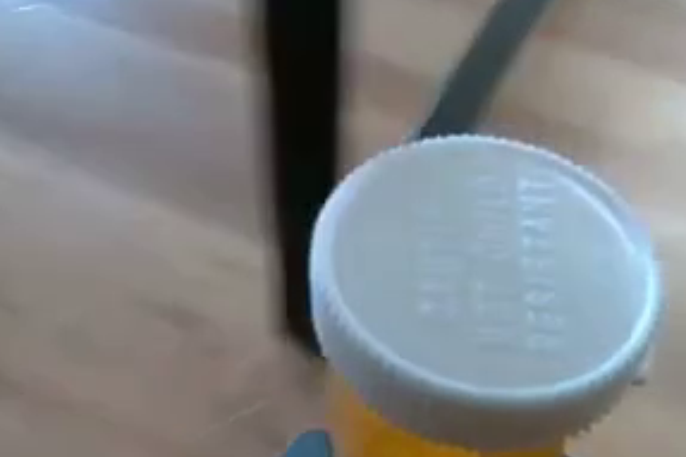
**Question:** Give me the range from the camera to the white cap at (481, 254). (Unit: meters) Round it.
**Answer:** 0.06 meters

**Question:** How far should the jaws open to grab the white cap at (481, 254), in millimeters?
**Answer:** 26 millimeters

